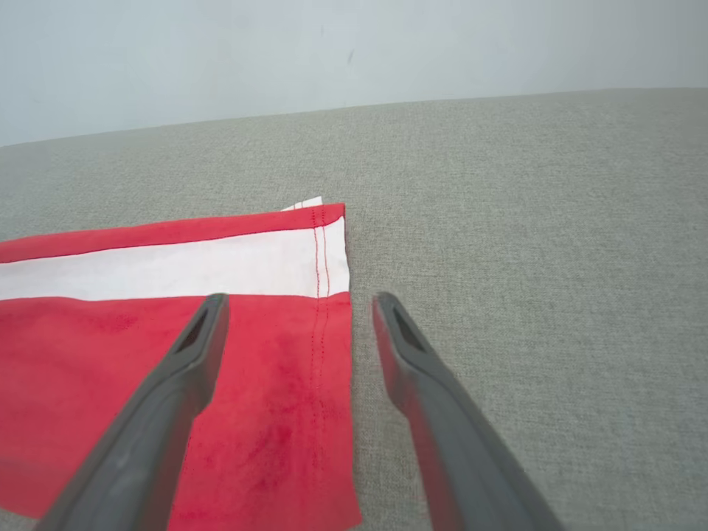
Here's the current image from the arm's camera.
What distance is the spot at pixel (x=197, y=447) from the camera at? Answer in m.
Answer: 0.140 meters
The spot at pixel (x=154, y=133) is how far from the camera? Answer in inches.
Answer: 14.7 inches
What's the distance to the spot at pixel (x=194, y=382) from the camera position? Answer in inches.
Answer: 3.0 inches
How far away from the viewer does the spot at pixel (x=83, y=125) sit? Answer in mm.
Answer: 580 millimeters
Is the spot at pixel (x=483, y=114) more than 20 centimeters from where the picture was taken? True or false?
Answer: true
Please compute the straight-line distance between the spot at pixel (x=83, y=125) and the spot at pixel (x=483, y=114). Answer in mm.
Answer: 654 millimeters
